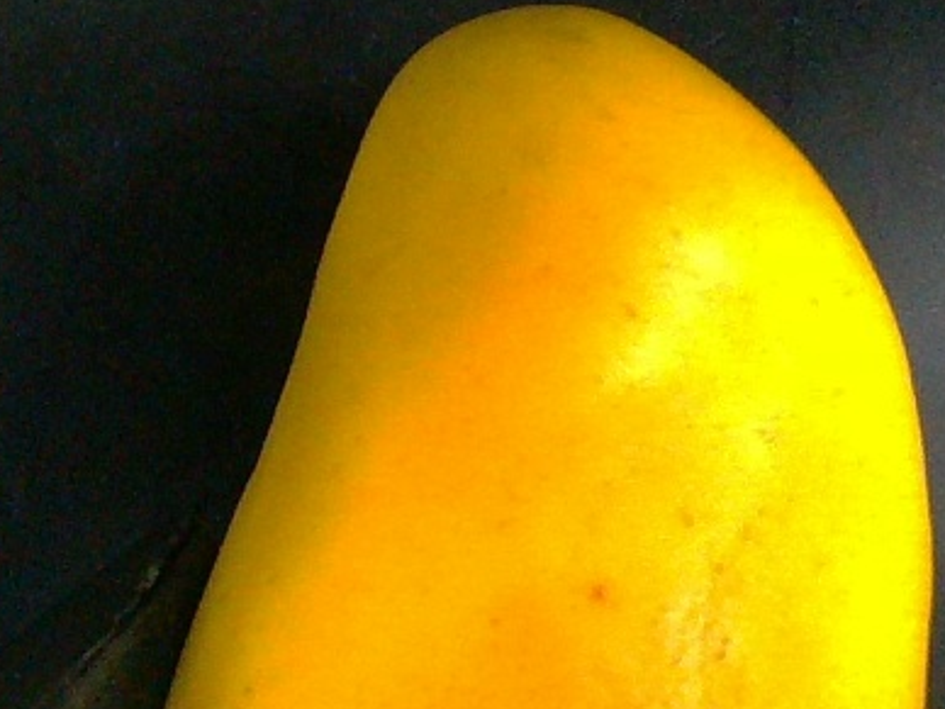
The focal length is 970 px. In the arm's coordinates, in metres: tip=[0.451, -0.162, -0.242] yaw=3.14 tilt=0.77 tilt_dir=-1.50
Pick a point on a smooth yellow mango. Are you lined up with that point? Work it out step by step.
Smooth yellow mango: at (558, 493)
Going straight down, the gripper lands at: (587, 527)
Error right in the picture ≈ -0.002 m
Error up in the picture ≈ 0.002 m
Picture right, in the arm's axes = (cos(yaw), sin(yaw)) = (cos(3.14), sin(3.14)) = (-1.000, 0.002)
Picture up, in the arm's axes = (-sin(yaw), cos(yaw)) = (-0.002, -1.000)
Move = error right × picture right + error up × picture up = -0.002 × (-1.000, 0.002) + 0.002 × (-0.002, -1.000) = (0.002, -0.002) m
Target = tip + move = (0.451, -0.162) + (0.002, -0.002) = (0.453, -0.164) m
Distance to move = √(0.002² + (-0.002)²) = 0.003 m
Lined up (within 0.02 m)? 0.003 < 0.02, so yes
